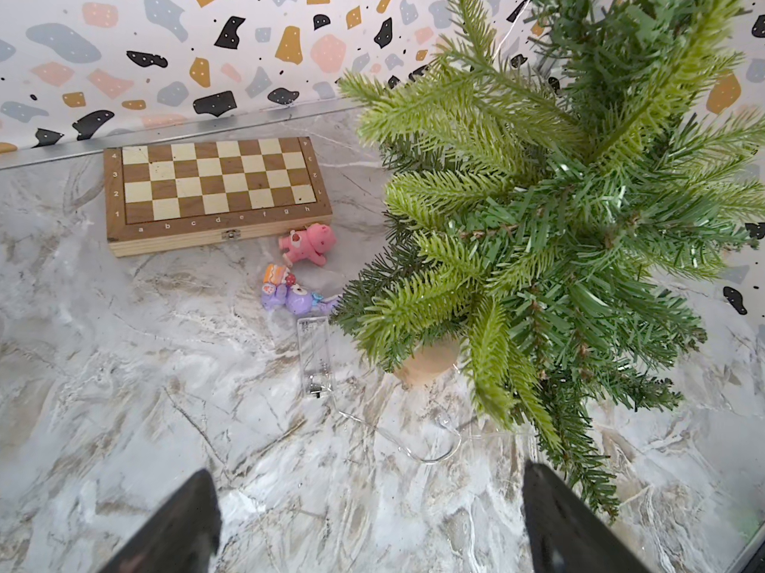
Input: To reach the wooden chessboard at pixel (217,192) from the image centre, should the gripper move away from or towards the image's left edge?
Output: Towards.
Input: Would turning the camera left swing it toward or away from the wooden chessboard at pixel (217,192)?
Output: Toward.
